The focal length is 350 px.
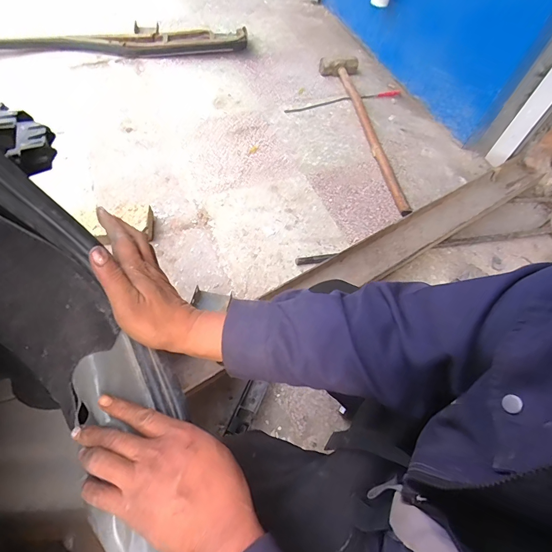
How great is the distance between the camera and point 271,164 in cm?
128.0

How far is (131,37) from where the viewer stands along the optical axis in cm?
162.4

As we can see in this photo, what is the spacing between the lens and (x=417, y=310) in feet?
1.175

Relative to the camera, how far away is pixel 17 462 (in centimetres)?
53.0

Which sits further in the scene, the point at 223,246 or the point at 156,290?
the point at 223,246

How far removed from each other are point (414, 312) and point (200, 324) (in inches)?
9.00

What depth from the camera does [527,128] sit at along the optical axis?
48.89 inches

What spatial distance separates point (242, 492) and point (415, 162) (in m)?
1.321

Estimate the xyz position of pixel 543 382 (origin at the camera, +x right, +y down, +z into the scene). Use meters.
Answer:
(0.193, 0.077, 0.255)

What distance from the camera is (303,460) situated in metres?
0.557

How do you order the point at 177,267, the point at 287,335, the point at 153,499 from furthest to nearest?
the point at 177,267
the point at 287,335
the point at 153,499

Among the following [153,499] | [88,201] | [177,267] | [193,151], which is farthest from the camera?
[193,151]

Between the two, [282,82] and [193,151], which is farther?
[282,82]

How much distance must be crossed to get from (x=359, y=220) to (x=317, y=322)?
2.886 ft

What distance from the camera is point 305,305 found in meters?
0.372

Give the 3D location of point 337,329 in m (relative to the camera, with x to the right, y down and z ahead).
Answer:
(0.062, 0.054, 0.356)

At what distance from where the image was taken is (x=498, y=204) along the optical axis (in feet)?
4.021

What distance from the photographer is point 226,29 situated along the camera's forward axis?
71.07 inches

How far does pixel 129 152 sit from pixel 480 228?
1242mm

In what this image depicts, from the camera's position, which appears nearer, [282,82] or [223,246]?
[223,246]

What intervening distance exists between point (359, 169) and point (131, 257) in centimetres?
109.8

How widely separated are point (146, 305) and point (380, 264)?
2.757 feet

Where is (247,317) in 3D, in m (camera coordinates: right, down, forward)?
(-0.032, 0.046, 0.389)
